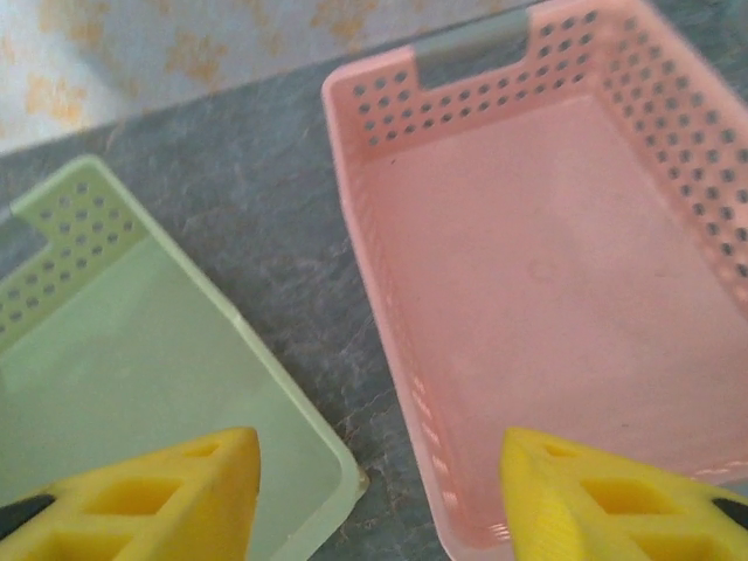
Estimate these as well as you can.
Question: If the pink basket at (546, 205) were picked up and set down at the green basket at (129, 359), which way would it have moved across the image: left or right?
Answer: left

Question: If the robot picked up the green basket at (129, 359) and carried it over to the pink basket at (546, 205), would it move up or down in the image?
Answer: up

